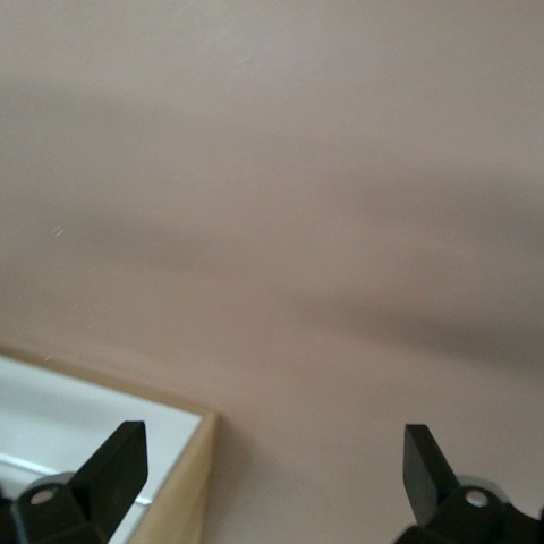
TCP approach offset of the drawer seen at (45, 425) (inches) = 7.3
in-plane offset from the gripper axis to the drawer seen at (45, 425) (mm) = left: 203 and down: 87
